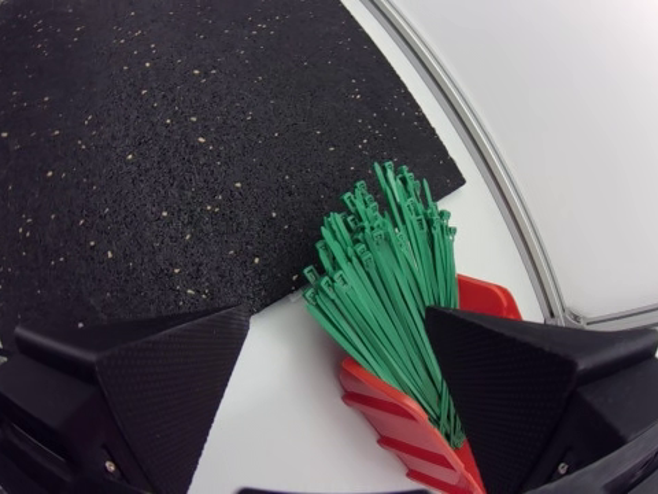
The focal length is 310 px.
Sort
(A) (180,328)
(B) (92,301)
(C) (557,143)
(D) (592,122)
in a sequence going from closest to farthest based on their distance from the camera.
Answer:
1. (A) (180,328)
2. (B) (92,301)
3. (D) (592,122)
4. (C) (557,143)

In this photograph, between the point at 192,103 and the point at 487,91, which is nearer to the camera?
the point at 192,103

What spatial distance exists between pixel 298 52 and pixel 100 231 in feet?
1.037

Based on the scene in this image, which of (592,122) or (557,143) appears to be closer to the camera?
(592,122)

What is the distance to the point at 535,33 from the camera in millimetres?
320

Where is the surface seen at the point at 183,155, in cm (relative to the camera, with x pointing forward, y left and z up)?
(25.7, 13.5, 8.2)

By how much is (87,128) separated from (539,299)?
72.0 cm

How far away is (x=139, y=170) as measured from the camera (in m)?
0.234

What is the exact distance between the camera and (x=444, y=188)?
0.402 meters

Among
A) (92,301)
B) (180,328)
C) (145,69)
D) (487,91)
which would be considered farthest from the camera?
(487,91)

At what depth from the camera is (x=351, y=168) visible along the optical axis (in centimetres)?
33.9

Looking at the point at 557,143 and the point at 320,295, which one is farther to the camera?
the point at 557,143

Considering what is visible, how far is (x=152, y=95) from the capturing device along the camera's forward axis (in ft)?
0.826

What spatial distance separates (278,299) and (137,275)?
124 millimetres

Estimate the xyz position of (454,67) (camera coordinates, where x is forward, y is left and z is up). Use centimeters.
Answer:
(46.7, -22.7, 32.5)

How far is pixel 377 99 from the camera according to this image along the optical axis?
15.35 inches

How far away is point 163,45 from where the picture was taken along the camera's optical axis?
0.266 metres

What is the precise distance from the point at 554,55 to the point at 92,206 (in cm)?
61.7

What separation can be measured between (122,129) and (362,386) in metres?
0.319

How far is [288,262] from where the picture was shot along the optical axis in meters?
0.281

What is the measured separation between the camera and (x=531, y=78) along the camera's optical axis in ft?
1.214

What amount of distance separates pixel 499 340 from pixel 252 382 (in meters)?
0.236

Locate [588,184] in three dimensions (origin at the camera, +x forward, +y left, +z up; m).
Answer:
(0.369, -0.422, 0.096)
